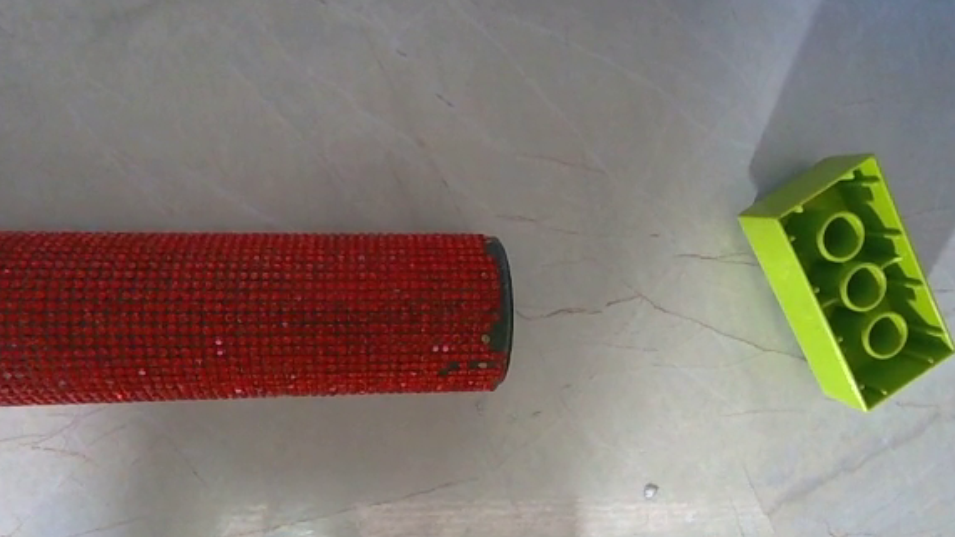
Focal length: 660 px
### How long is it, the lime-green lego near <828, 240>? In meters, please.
About 0.066 m

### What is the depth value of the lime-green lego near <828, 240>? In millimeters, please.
About 179 mm

